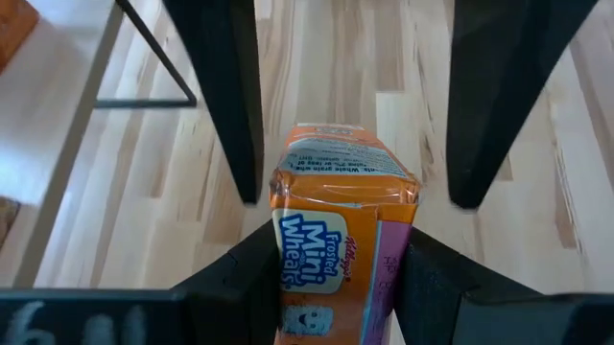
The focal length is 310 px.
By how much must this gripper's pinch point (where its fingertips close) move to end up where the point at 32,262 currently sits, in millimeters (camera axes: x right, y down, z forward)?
(-159, 28, 56)

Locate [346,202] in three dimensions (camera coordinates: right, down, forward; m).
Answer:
(0.009, 0.007, 0.077)

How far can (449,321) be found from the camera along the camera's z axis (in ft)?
0.202

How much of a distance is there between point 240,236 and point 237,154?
23.8 cm

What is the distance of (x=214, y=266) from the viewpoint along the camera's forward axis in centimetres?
6.7

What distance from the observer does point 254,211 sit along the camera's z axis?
31.3 centimetres

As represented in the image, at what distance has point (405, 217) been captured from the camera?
7.8 centimetres

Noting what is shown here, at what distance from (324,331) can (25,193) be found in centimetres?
18.8

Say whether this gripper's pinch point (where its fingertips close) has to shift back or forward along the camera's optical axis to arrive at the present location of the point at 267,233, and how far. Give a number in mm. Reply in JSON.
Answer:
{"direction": "back", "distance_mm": 22}

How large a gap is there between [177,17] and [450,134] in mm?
81

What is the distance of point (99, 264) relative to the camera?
0.999 feet

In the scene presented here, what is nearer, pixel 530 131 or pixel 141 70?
pixel 530 131

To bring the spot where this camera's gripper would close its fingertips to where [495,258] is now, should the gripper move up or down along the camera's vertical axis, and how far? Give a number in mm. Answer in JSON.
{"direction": "down", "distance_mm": 57}

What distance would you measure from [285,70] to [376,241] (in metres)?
0.327

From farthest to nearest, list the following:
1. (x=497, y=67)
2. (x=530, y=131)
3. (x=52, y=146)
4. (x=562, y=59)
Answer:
(x=562, y=59), (x=530, y=131), (x=52, y=146), (x=497, y=67)

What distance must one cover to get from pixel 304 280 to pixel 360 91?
30.4cm

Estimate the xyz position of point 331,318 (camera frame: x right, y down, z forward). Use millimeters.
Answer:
(6, 39, 84)

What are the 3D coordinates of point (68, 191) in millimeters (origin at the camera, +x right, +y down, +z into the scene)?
(-261, 18, 334)

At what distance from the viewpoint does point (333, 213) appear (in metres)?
0.077

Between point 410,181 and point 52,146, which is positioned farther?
point 52,146

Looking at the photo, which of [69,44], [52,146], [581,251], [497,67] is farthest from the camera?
[581,251]

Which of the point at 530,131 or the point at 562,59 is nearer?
the point at 530,131

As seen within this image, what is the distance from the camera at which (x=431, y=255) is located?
73mm

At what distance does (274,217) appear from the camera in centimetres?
7.9

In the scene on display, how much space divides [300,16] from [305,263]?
39.1cm

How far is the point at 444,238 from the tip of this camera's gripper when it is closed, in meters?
0.220

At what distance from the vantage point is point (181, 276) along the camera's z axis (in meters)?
0.295
